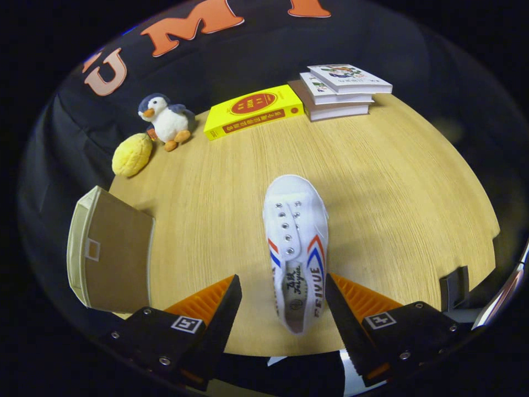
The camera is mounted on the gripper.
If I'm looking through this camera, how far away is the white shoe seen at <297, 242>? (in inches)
Around 7.9 in.
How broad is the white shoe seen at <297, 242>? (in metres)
Approximately 0.065 m.
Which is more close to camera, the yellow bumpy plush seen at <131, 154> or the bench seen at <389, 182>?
That's the bench.
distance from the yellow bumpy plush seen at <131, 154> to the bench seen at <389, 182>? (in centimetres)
That's roughly 68.1 cm.
